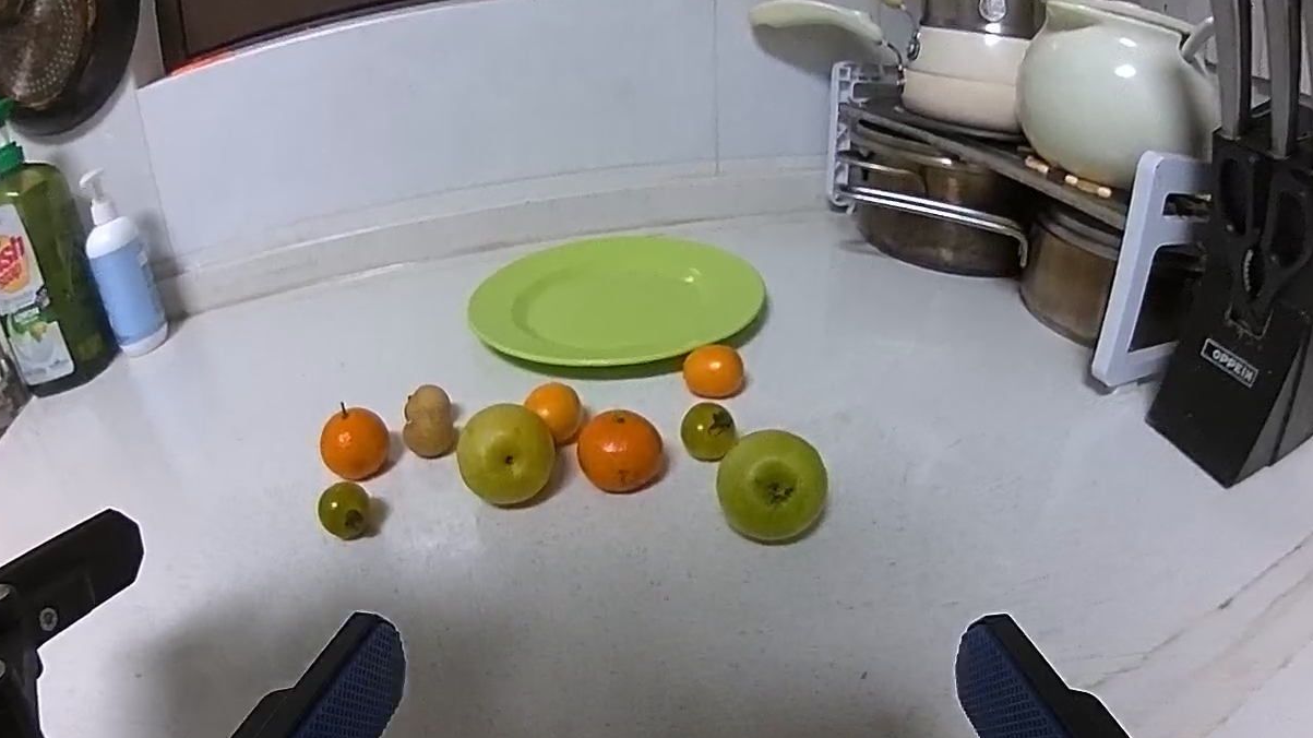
the depth move for the green apple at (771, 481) to reach the light green plate at (601, 299), relative to the camera, is farther
Vertical direction of the green apple from the light green plate at (601, 299) in the frame: down
